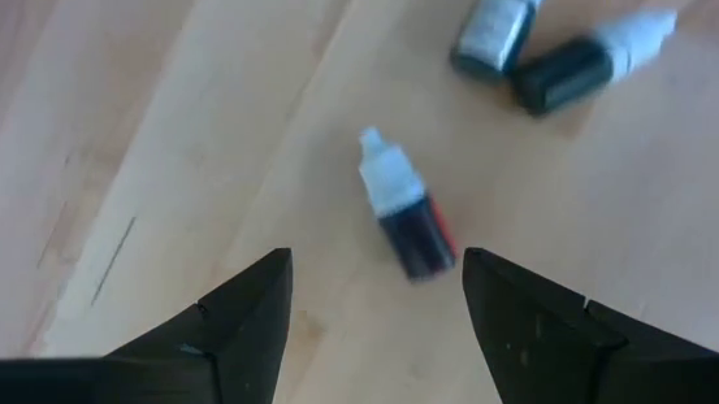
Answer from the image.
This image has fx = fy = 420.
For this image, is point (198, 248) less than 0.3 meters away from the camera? yes
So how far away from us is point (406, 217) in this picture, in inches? 5.0 inches
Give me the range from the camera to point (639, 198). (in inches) 5.6 inches
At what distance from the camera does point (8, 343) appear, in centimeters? 14.6 centimeters
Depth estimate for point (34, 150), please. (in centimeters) 14.1 centimeters
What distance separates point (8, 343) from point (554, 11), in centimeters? 22.1 centimeters
